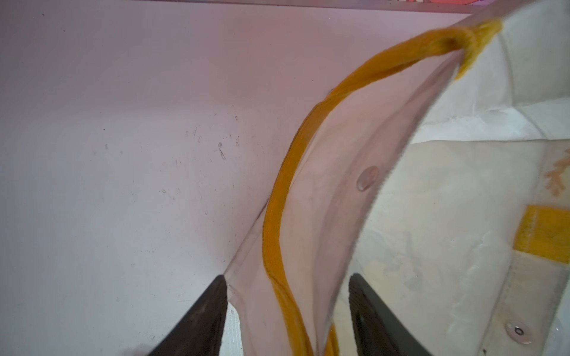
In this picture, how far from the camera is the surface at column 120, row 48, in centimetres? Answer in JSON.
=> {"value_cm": 26.8}
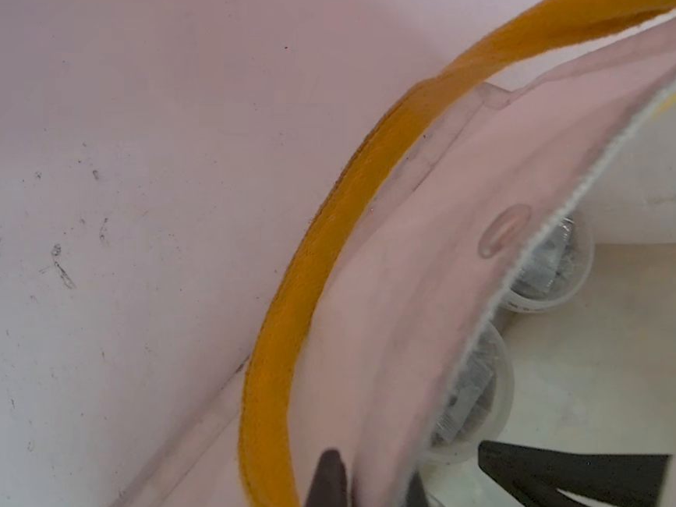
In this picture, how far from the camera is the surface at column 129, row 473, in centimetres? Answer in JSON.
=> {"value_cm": 28.0}
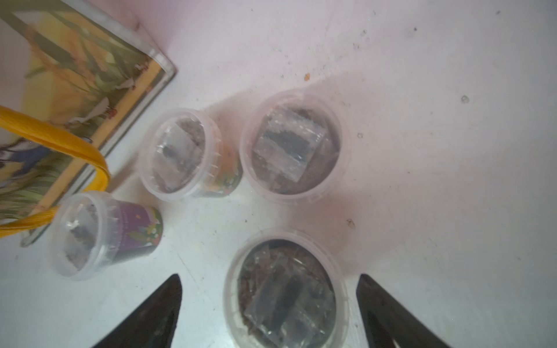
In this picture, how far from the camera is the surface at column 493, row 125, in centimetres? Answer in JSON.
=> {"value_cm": 14.2}
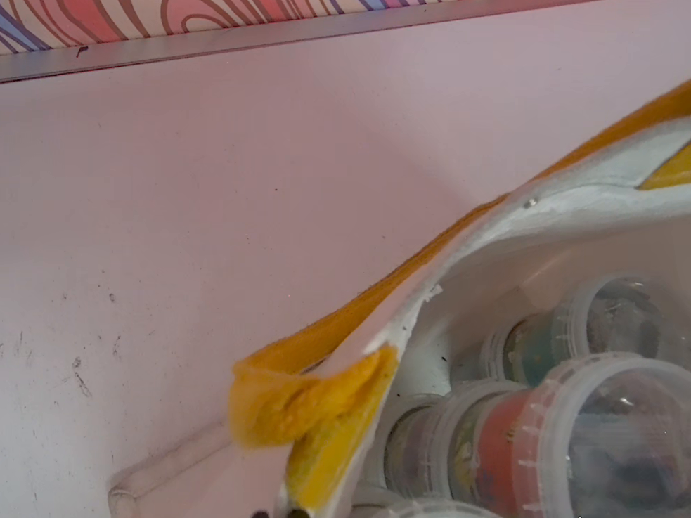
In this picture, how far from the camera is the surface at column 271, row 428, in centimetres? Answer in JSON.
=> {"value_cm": 9.1}
